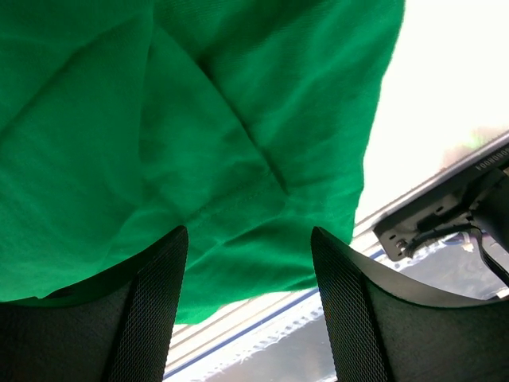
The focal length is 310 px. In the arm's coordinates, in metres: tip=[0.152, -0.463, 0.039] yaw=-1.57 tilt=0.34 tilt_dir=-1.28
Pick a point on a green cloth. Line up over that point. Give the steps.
Green cloth: at (216, 117)
Spot straight below the gripper: (243, 220)
Error right in the picture ≈ -0.007 m
Error up in the picture ≈ 0.053 m
Picture right, in the arm's axes = (cos(yaw), sin(yaw)) = (cos(-1.57), sin(-1.57)) = (0.001, -1.000)
Picture up, in the arm's axes = (-sin(yaw), cos(yaw)) = (1.000, 0.001)
Move = error right × picture right + error up × picture up = -0.007 × (0.001, -1.000) + 0.053 × (1.000, 0.001) = (0.053, 0.007) m
Target = tip + move = (0.152, -0.463) + (0.053, 0.007) = (0.205, -0.456) m
Distance to move = √(0.053² + 0.007²) = 0.053 m
Already lined up (within 0.02 m)? 0.053 ≥ 0.02, so no
